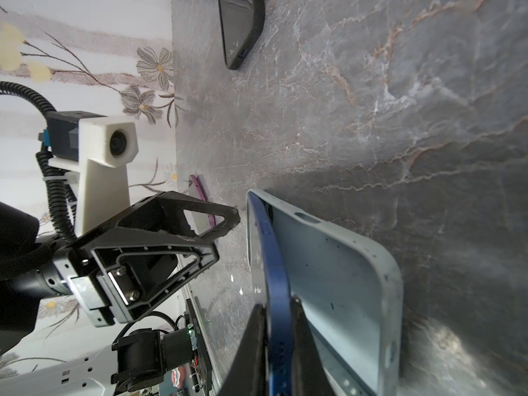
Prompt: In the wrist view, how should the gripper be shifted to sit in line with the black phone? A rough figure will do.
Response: 3 cm to the left, 13 cm up

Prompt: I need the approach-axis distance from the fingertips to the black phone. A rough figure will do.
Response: 18 cm

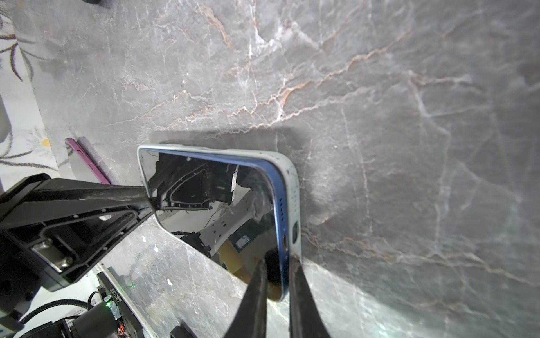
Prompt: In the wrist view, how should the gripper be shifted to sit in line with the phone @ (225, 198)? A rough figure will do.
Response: 3 cm to the left, 2 cm up

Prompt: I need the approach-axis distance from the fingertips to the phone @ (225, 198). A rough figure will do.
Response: 3 cm

